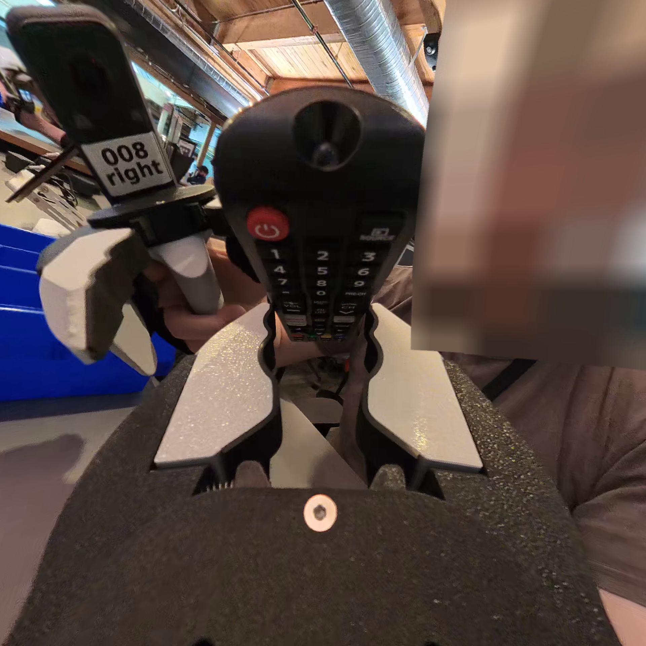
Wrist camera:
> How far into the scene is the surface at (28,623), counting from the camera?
4.0 centimetres
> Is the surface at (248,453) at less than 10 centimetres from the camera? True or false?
True
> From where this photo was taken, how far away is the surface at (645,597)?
20.0 centimetres
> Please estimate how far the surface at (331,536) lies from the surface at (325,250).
6.0 centimetres
